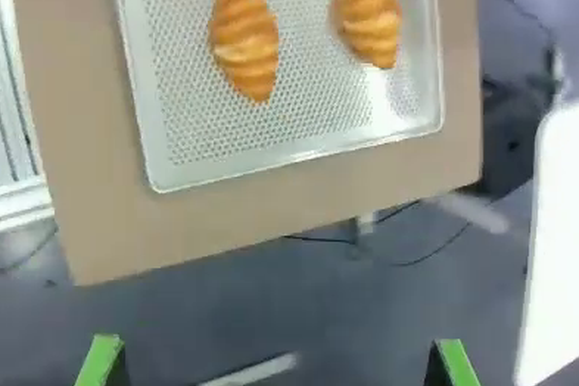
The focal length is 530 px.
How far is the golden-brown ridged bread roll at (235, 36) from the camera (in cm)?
56.9
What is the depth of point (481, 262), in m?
2.120
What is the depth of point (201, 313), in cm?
171.5
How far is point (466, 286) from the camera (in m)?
2.129
